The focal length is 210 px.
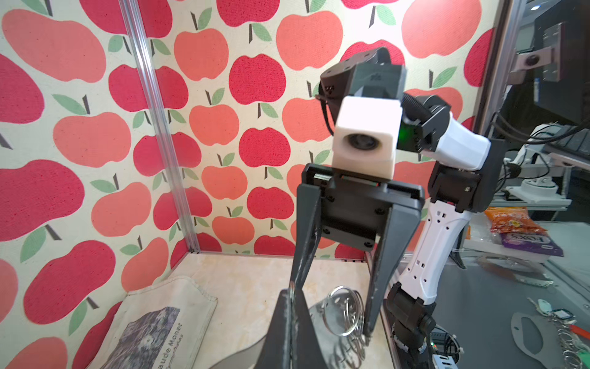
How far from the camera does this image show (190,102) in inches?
28.04

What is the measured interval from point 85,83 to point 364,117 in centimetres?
73.9

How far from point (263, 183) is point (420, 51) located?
1.985 feet

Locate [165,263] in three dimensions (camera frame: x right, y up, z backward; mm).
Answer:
(-470, -289, -777)

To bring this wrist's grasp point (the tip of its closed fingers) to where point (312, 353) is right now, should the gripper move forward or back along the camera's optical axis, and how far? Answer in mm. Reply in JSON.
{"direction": "back", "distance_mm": 34}

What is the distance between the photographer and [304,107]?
654 mm

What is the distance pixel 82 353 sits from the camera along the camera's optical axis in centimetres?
51.3

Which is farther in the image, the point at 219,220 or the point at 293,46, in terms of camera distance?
the point at 219,220

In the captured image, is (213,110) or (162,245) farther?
(162,245)

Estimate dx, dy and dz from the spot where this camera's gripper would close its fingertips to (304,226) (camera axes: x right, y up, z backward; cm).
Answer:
(1.1, 1.8, -6.5)

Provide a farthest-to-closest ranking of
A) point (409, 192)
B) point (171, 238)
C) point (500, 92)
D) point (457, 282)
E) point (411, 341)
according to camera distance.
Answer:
point (171, 238)
point (457, 282)
point (500, 92)
point (411, 341)
point (409, 192)

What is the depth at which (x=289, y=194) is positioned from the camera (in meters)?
0.766

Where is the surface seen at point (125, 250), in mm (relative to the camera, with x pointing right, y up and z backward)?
(-504, -199, -631)

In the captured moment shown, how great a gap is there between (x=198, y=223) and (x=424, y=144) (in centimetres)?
87.0

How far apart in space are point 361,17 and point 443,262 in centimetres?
59.5

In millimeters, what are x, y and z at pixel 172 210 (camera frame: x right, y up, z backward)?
(-465, -111, -818)

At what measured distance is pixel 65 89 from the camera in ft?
1.623

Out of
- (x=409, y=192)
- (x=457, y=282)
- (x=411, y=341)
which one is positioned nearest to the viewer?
(x=409, y=192)

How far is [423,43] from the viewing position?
1.831 ft

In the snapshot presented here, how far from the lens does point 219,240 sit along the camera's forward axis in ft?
2.933

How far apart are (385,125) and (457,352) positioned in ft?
2.055

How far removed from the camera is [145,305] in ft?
1.847

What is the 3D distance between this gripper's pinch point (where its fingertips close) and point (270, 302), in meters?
0.602

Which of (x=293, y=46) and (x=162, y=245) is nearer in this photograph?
(x=293, y=46)

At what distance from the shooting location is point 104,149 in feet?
1.886

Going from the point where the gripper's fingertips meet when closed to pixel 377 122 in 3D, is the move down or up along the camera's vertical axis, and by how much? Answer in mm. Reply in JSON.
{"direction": "up", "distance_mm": 79}

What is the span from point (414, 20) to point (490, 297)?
746 mm
